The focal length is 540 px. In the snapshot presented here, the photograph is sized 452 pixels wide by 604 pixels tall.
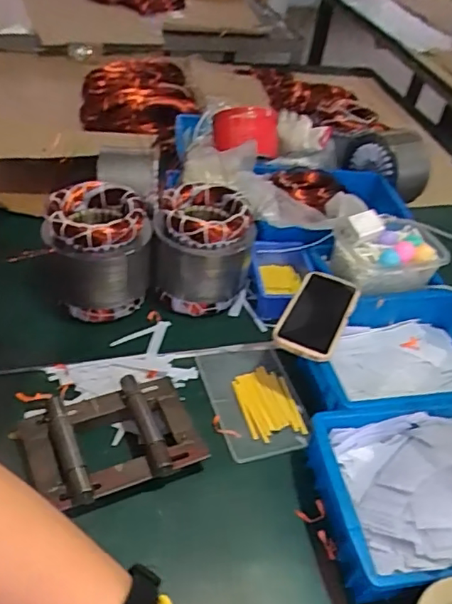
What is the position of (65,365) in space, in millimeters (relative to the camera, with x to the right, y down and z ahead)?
(-226, 89, 756)

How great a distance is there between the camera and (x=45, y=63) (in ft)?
5.081

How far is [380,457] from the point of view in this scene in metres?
0.658

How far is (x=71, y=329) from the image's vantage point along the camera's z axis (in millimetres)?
804

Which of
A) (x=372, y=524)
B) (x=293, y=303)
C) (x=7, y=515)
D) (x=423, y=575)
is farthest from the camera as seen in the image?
(x=293, y=303)

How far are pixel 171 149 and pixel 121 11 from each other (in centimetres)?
99.1

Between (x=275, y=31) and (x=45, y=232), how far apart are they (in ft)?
4.911

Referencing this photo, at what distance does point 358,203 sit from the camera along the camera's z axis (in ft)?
3.068

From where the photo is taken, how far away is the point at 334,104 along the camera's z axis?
1.225m

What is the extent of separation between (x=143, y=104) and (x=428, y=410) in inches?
38.37

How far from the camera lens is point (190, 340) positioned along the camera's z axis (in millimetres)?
822

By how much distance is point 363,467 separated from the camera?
65.2cm

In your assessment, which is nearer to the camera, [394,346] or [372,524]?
[372,524]

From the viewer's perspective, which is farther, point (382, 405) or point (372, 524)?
point (382, 405)

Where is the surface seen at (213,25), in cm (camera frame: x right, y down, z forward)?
(-4.0, -88.0, 176.7)

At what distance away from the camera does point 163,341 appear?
2.655 feet

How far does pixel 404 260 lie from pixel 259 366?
277 millimetres

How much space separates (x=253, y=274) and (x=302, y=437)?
31.9 centimetres

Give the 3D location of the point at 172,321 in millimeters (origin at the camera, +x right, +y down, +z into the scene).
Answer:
(-84, 31, 845)

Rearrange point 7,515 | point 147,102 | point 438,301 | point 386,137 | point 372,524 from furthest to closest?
point 147,102
point 386,137
point 438,301
point 372,524
point 7,515

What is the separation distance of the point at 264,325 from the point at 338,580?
1.254 ft

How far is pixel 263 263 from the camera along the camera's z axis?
0.961m

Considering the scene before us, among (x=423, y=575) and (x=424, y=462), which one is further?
(x=424, y=462)
